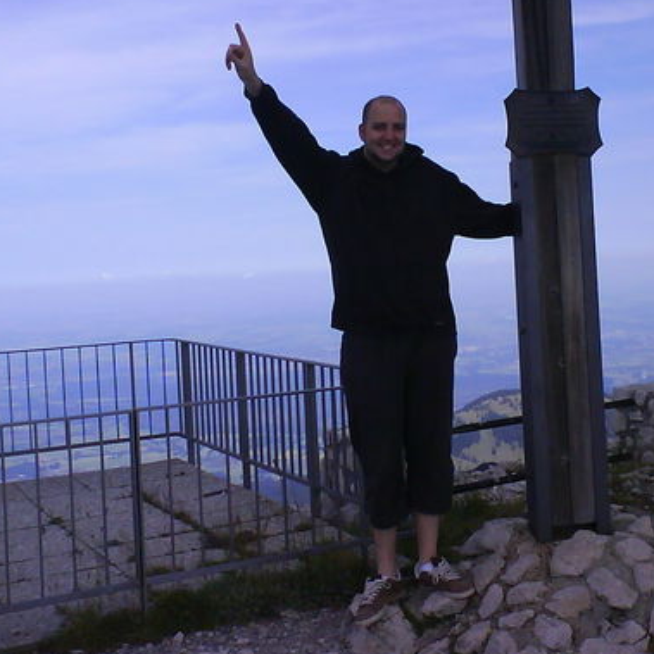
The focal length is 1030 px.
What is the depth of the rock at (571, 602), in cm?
516.4
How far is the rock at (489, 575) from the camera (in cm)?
553.9
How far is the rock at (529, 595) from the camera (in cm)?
527.7
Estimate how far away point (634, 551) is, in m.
5.480
